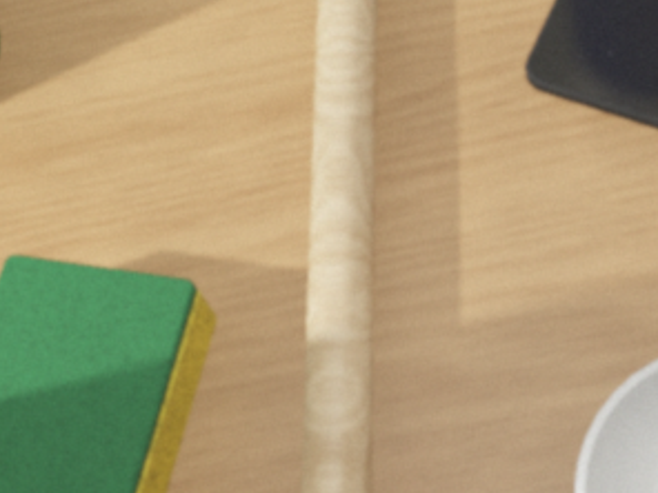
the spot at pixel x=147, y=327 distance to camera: 55.1 centimeters.
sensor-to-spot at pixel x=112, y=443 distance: 53.6 centimeters.
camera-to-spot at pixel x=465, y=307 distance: 56.9 centimeters.
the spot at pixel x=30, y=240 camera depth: 61.6 centimeters.
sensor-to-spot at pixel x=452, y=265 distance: 57.7 centimeters.
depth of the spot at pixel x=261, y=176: 60.9 centimeters.
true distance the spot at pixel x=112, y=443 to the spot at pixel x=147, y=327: 4.3 centimeters.
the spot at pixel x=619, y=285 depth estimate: 56.1 centimeters.
